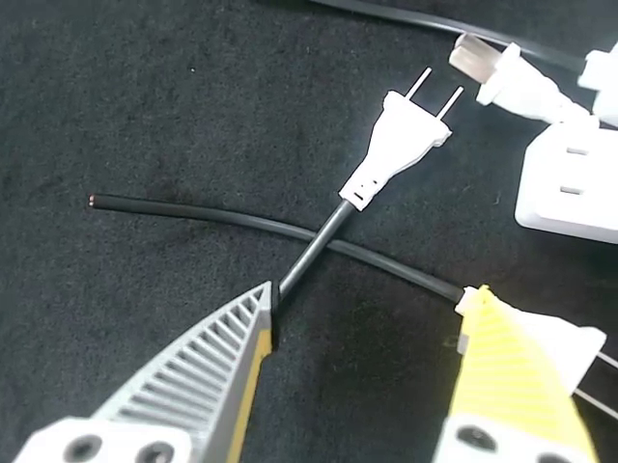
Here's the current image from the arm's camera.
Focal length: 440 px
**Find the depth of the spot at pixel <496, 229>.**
Maybe 14.3 centimeters.

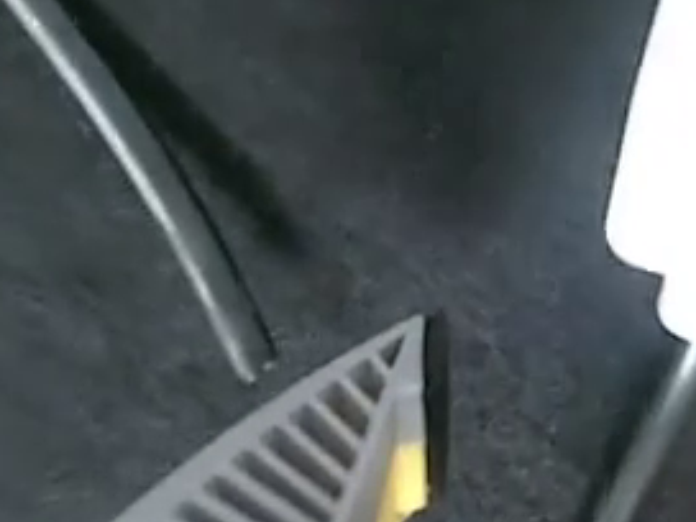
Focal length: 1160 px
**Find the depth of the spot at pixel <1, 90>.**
Maybe 13.7 centimeters.

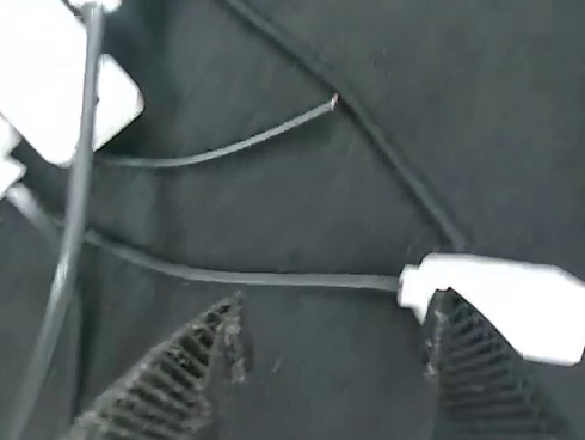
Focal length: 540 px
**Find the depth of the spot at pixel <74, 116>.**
Maybe 15.0 centimeters.

